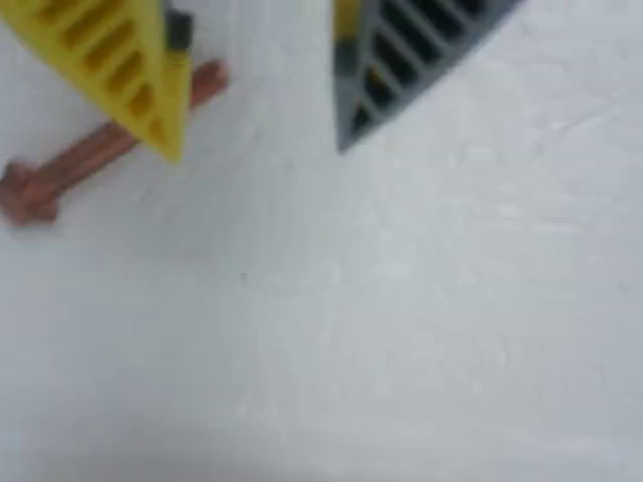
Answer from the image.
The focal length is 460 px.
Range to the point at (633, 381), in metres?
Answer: 0.207
